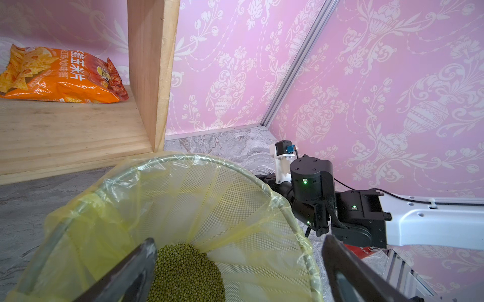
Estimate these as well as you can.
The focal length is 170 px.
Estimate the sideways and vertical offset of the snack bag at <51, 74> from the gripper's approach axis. 27.5 cm left / 6.6 cm up
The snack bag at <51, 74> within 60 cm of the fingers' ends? yes
